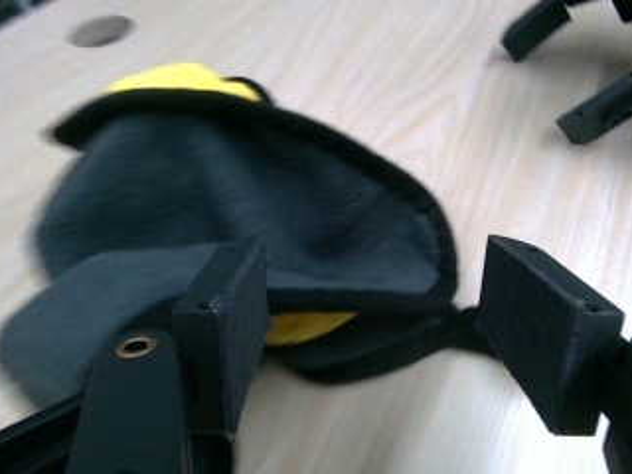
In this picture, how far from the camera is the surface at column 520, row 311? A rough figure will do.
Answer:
About 8 centimeters.
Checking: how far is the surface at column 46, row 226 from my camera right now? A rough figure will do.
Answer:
Maybe 15 centimeters.
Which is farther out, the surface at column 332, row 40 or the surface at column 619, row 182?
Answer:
The farther one is the surface at column 332, row 40.
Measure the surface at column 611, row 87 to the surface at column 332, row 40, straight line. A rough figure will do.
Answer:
Around 19 centimeters, point to point.
